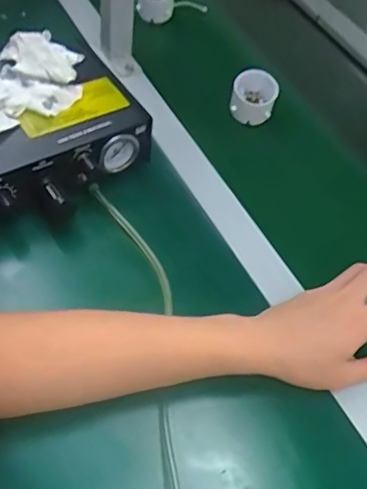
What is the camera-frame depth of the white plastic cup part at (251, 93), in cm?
63.0
